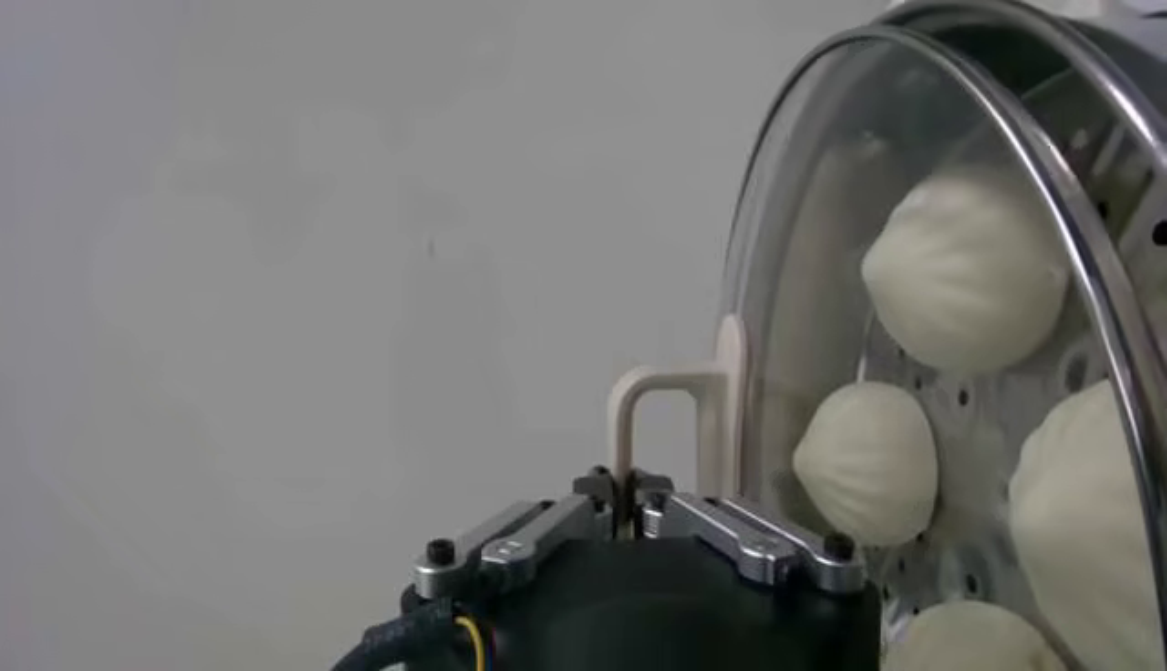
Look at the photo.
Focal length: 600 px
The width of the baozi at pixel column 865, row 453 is 2.5 in.
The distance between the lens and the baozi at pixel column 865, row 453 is 10.5 in.
